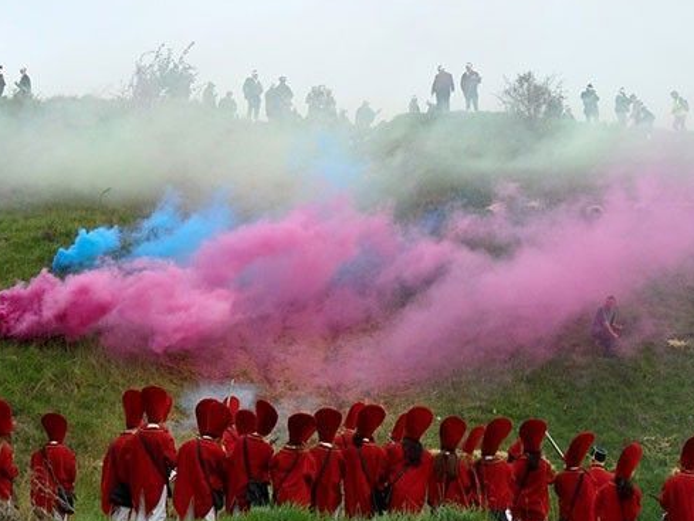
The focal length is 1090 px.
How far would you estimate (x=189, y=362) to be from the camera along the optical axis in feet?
82.2

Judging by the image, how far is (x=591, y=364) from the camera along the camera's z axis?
86.2ft

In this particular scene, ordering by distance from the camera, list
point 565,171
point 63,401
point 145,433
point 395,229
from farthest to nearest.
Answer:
point 565,171, point 395,229, point 63,401, point 145,433

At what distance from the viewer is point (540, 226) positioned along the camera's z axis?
3283cm

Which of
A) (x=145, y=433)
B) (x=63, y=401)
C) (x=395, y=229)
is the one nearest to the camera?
(x=145, y=433)

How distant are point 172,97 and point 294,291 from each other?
67.6 feet

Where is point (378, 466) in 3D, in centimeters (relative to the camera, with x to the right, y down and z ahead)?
(45, 298, 1586)

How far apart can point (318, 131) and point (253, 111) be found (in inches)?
239

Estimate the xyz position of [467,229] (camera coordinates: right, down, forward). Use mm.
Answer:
(3561, -922, 32312)

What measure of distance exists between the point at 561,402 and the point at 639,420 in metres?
1.75

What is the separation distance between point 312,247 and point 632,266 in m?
9.31

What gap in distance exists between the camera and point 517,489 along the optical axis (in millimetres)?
16347

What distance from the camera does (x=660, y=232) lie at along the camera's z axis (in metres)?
33.7

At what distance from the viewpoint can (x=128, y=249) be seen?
28.6 metres

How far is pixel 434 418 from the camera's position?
928 inches

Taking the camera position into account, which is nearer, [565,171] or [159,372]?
[159,372]

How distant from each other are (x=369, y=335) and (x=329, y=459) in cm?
1187

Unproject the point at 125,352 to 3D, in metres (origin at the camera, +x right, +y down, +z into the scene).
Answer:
(-4.95, 2.06, 24.41)

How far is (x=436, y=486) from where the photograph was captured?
15.8 m

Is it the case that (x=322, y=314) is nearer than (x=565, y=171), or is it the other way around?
(x=322, y=314)

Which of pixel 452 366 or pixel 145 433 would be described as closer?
pixel 145 433

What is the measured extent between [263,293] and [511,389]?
683 centimetres

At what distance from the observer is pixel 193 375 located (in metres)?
24.6
